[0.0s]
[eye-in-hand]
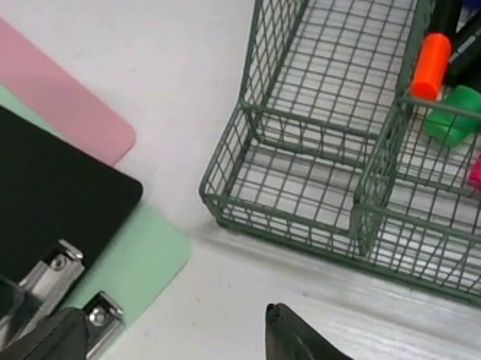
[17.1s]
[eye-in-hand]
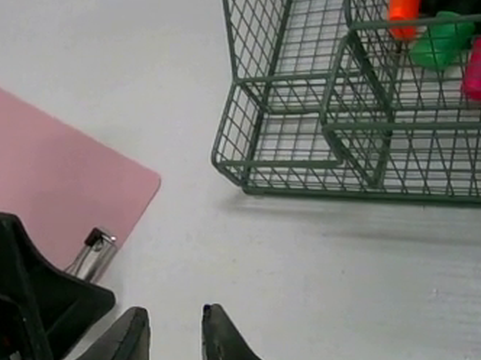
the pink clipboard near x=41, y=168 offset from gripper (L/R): left 0.134 m
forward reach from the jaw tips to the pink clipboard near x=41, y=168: 0.309 m
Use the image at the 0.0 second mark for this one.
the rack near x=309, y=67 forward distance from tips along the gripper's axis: 0.262 m
